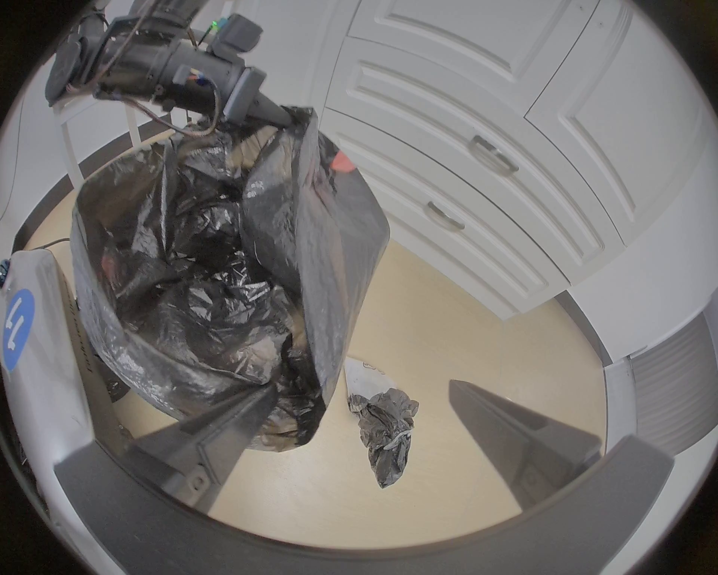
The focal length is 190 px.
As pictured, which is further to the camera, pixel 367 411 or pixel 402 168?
pixel 402 168

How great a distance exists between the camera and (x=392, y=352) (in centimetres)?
40.2

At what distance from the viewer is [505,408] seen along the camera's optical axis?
53 millimetres

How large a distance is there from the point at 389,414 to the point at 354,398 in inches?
4.18

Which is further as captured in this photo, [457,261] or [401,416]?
[457,261]

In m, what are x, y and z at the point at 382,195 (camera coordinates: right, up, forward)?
(0.063, 0.245, 0.484)

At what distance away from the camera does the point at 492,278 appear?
0.485 metres

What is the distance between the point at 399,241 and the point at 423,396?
0.425 m

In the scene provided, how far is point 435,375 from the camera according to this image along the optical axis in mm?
403

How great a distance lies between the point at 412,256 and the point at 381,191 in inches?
8.43

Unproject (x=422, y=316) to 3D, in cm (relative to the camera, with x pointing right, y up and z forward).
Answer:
(15.9, -7.3, 47.3)

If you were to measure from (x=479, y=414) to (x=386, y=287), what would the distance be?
0.425 meters

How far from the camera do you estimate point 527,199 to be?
309mm

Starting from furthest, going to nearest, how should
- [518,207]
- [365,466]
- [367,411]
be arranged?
[518,207] → [365,466] → [367,411]

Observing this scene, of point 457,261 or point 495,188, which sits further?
point 457,261

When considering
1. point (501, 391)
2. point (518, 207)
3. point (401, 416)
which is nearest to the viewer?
point (401, 416)

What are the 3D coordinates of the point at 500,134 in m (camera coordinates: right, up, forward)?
(0.271, 0.293, 0.257)

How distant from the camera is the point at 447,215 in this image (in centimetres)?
43.4

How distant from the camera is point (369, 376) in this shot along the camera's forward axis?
305 millimetres

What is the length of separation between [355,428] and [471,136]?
59.9cm

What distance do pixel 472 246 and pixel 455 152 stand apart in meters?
0.236

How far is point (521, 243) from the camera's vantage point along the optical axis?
377mm

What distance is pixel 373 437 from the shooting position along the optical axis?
204 mm
